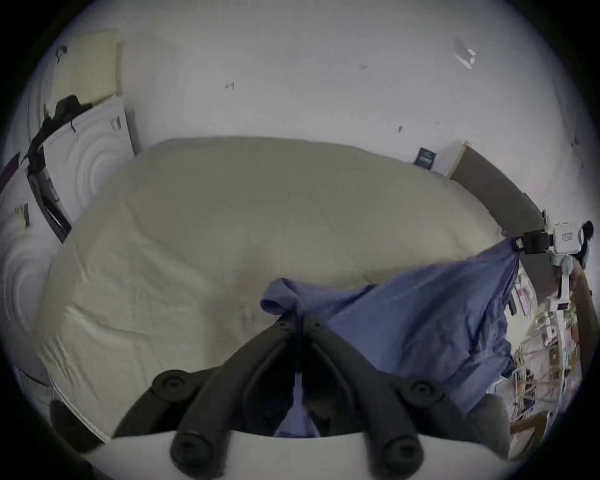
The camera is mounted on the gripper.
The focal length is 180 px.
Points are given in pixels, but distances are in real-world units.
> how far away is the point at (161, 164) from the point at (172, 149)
18.1 centimetres
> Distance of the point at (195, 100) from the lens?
62.2 centimetres
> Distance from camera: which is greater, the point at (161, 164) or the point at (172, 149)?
the point at (172, 149)
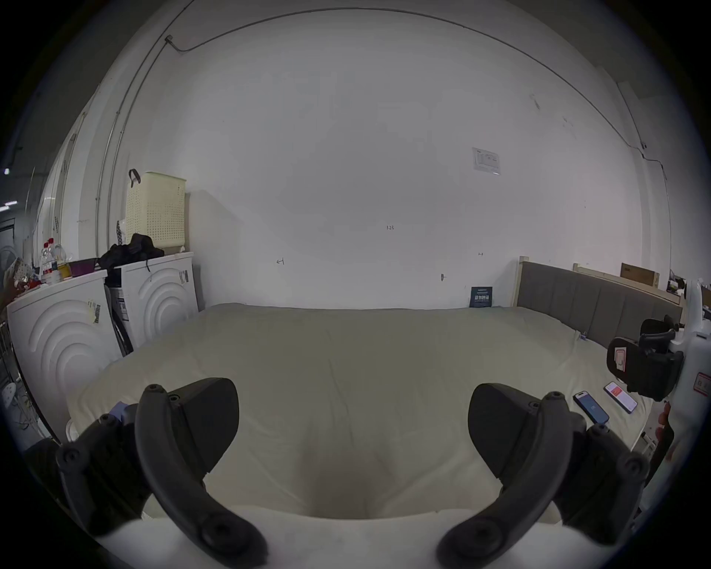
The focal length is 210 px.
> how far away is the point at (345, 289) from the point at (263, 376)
76.8 centimetres
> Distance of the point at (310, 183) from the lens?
110.7 centimetres
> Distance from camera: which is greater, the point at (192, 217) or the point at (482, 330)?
the point at (192, 217)
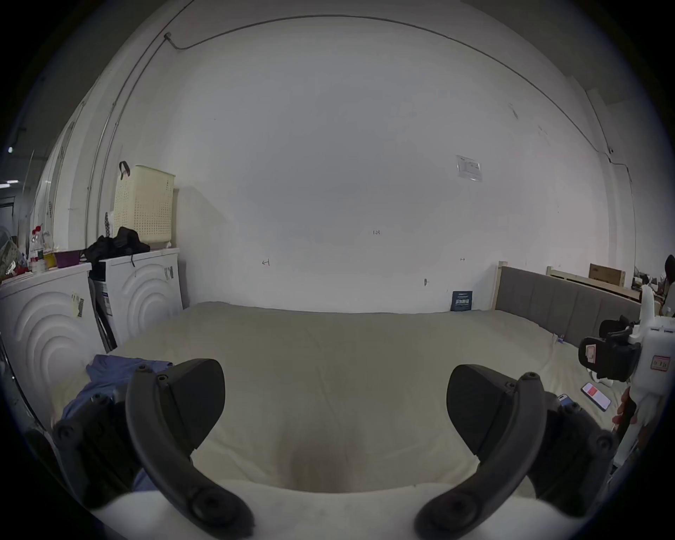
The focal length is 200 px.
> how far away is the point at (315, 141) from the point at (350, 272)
82.2 centimetres
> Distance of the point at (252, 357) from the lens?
60.8 centimetres
